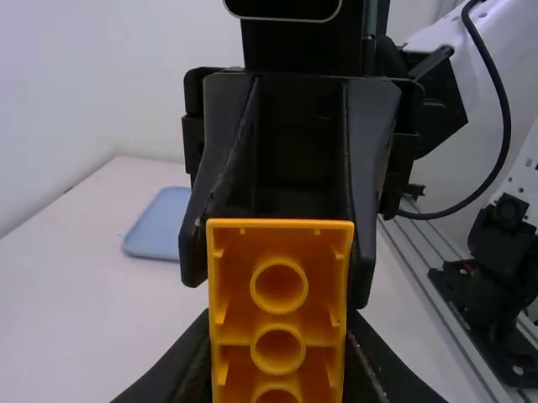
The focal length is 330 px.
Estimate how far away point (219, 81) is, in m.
0.12
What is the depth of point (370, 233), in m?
0.07
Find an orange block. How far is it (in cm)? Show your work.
Location: (277, 273)
Edge pixels: (209, 311), (345, 311)
Size in the image = 345 - 209 = 136 px
True size ~ 3.1 cm
Depth = focal length * true size / size in the image = 330 * 3.1 / 136 = 7.5 cm
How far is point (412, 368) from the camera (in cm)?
40.2
